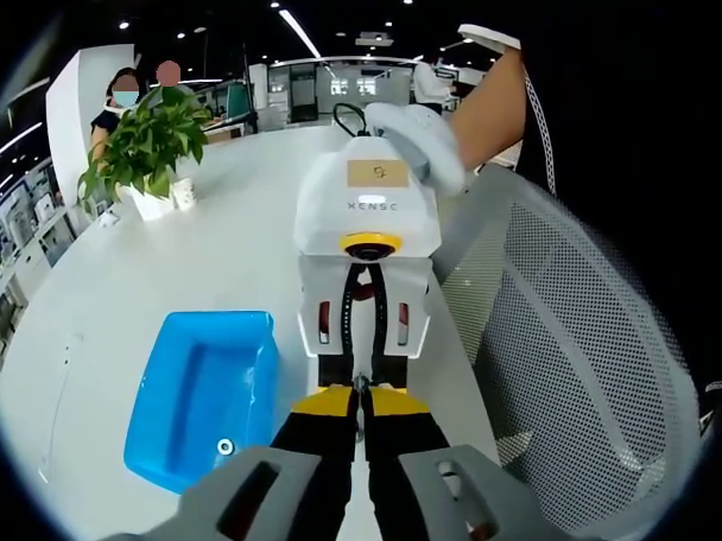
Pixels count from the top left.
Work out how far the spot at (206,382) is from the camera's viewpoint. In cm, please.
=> The depth of the spot at (206,382) is 19 centimeters.
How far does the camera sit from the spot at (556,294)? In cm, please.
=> Looking through the camera, the spot at (556,294) is about 19 centimeters away.
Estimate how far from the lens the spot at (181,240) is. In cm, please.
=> The spot at (181,240) is at a depth of 40 centimeters.
